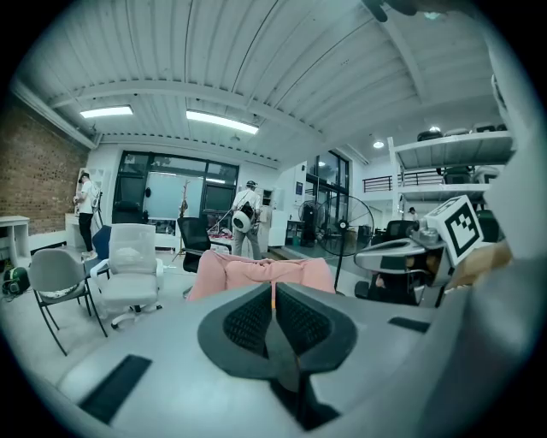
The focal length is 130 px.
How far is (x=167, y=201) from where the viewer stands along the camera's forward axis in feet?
9.98

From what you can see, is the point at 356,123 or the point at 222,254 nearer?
the point at 222,254

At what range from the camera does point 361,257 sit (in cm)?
16.9

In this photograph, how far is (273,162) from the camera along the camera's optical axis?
13.211 ft

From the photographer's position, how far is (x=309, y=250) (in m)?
3.60

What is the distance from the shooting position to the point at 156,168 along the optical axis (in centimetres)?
281.0

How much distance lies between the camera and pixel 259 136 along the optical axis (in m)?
2.79

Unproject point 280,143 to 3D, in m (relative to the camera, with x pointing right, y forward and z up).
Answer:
(0.197, 3.026, 1.931)

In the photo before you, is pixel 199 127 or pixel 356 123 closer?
pixel 356 123

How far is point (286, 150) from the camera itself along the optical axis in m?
3.38

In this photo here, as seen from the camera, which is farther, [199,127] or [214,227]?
[214,227]

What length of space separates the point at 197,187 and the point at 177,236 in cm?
149.9

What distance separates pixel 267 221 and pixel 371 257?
11.600 feet

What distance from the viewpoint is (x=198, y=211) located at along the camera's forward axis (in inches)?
136.49

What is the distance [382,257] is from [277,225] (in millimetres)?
3543

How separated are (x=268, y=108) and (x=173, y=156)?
309.5 centimetres

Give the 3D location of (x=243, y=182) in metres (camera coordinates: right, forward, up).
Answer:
(-0.906, 3.791, 1.100)

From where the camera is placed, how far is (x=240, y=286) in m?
0.56

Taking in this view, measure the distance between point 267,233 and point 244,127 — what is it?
2670mm

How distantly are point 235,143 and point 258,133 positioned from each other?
2.734ft

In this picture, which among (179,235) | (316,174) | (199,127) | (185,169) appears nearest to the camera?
(199,127)

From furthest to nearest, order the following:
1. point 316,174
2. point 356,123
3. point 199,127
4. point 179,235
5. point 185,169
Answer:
point 316,174 > point 185,169 > point 179,235 > point 199,127 > point 356,123

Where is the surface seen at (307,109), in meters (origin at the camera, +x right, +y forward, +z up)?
(0.586, 1.786, 1.882)
